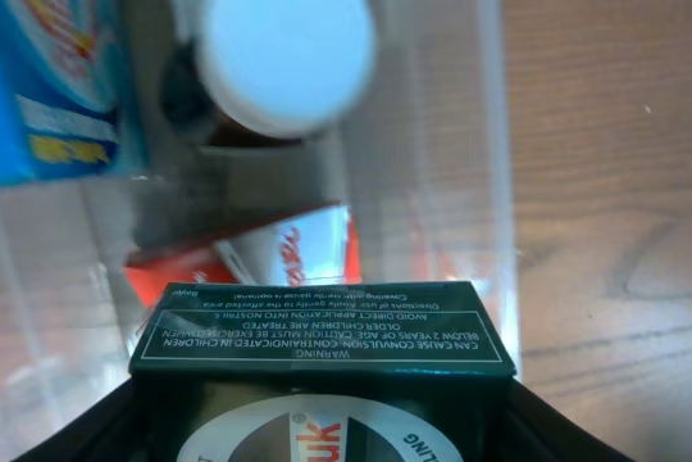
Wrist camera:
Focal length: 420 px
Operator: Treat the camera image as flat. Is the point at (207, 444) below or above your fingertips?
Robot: below
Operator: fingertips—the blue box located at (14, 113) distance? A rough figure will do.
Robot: 0.08 m
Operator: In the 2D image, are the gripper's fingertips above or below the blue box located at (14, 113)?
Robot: below
